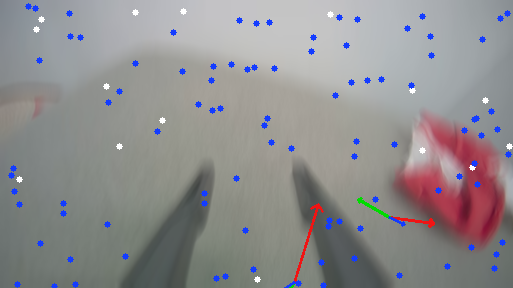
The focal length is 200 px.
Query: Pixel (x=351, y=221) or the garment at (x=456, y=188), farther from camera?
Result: The garment at (x=456, y=188).
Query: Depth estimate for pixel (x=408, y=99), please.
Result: Approximately 685 millimetres.
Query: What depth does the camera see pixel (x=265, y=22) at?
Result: Approximately 565 millimetres.
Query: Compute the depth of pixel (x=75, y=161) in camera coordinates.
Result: Approximately 201 millimetres.
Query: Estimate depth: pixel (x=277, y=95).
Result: Approximately 377 millimetres.
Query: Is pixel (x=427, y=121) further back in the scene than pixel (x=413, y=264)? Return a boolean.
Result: True
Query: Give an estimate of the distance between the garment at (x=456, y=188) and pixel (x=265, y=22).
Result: Approximately 560 millimetres.
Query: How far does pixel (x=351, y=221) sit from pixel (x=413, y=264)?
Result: Approximately 79 millimetres.
